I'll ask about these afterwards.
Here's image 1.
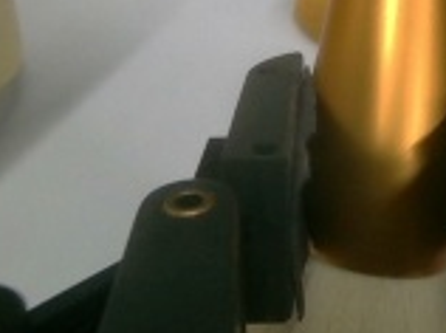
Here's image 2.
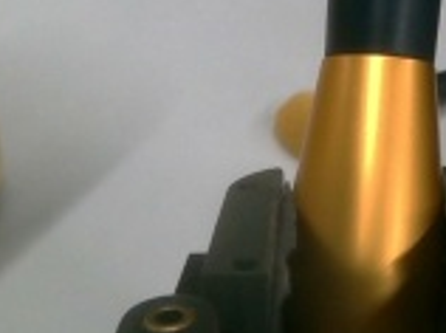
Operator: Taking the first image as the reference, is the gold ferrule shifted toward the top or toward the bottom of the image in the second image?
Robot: toward the bottom
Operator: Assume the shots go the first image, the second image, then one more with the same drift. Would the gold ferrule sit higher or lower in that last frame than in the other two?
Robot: lower
